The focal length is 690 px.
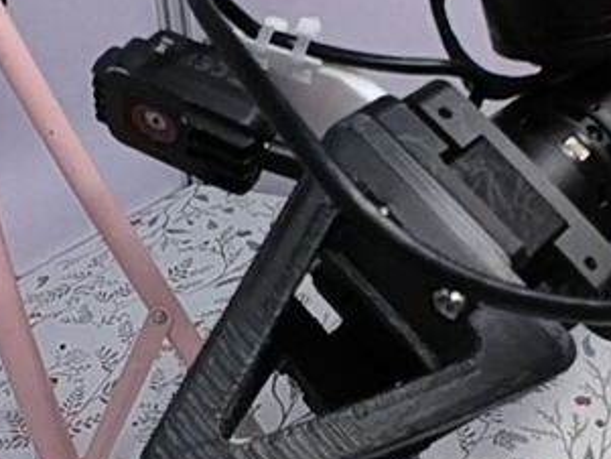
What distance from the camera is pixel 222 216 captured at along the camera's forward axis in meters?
0.785

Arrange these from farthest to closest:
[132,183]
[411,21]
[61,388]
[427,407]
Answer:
[132,183], [411,21], [61,388], [427,407]

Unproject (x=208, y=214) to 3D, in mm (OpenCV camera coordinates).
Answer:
(-112, -18, 796)

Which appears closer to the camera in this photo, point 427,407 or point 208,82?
point 427,407

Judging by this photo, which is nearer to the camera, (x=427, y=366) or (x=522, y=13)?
(x=427, y=366)

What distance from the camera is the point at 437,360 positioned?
0.433 feet

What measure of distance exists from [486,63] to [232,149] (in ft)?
1.815

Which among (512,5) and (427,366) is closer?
(427,366)

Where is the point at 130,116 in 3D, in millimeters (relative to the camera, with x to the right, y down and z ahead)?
(-51, -33, 198)

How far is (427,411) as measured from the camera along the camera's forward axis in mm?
118

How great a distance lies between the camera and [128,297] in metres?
0.626

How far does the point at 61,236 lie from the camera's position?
768 mm

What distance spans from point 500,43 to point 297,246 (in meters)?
0.111

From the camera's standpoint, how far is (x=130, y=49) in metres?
0.187

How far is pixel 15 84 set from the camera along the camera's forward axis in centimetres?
25.0

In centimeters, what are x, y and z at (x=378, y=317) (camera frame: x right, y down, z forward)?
(1.5, 1.8, 13.7)

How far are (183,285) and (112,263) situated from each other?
106 millimetres

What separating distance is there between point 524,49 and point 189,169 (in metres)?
0.105

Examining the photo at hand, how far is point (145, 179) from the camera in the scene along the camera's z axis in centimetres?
86.5

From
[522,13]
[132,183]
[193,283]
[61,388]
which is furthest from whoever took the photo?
[132,183]

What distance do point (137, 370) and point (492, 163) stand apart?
0.206m

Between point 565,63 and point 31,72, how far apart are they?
19.2 cm

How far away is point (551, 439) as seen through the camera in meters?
0.399
